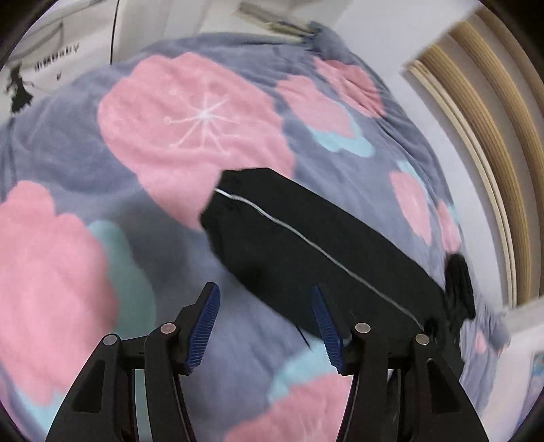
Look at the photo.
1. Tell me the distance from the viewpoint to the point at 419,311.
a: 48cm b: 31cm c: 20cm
b
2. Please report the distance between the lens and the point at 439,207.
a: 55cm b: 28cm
a
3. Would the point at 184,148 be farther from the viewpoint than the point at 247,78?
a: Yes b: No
b
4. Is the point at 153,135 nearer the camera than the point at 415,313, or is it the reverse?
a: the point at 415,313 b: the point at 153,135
b
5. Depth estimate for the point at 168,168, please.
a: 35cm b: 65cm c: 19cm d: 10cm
c
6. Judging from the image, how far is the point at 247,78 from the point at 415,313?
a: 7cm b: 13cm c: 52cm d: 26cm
c
